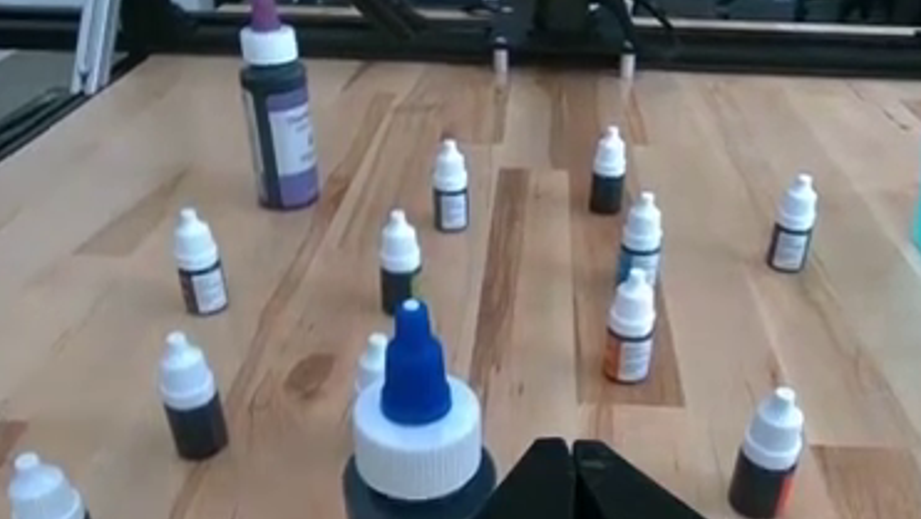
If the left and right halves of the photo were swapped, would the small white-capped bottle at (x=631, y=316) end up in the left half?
yes
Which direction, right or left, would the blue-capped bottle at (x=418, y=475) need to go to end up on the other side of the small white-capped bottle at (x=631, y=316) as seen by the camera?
right
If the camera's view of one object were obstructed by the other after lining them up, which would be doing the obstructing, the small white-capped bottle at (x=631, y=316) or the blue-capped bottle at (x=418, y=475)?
the blue-capped bottle
